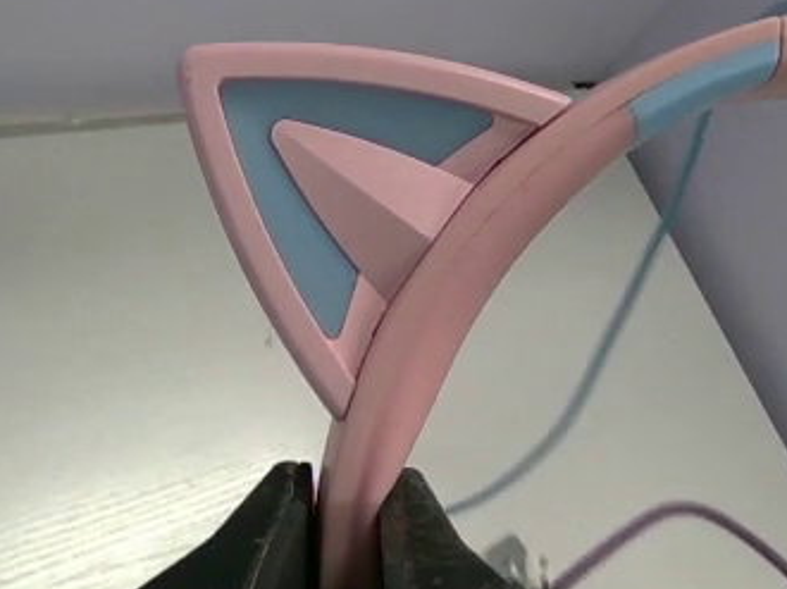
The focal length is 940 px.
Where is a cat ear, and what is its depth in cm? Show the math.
Pixel: (342, 153)
Opposite edges: (183, 62), (430, 242)
Apparent span = √((430 − 183)² + (242 − 62)²) = 306 px
Actual span ≈ 4.0 cm
Distance from the camera = focal length × actual span / apparent span = 940 × 4.0 / 306 = 12.3 cm
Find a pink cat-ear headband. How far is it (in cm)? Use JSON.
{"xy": [385, 182], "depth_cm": 12.5}
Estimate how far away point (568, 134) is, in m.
0.12
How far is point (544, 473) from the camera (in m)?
0.73
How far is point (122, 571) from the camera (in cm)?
56.2
